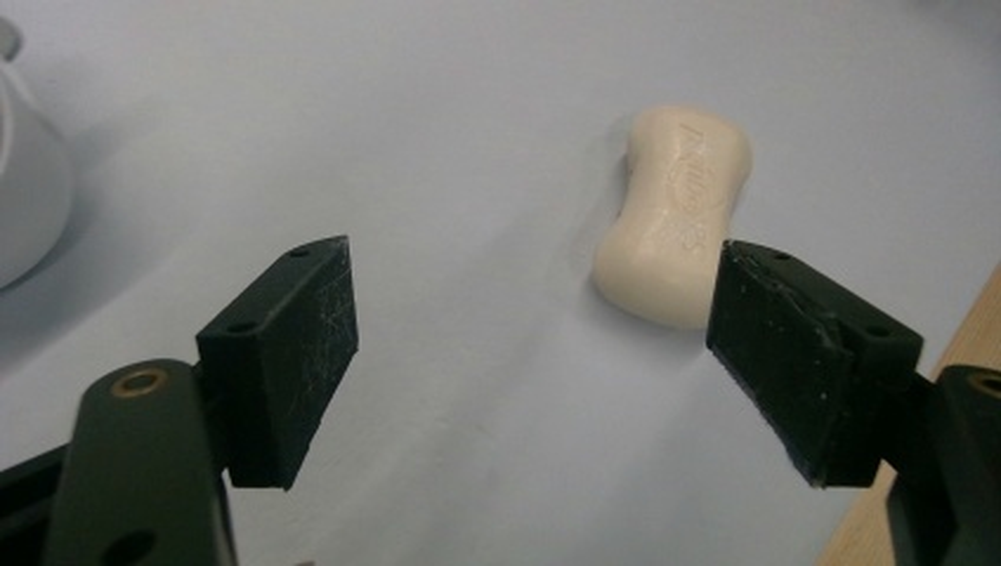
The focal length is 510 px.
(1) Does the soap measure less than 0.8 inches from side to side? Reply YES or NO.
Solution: NO.
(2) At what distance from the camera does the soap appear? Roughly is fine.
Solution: Around 7 inches.
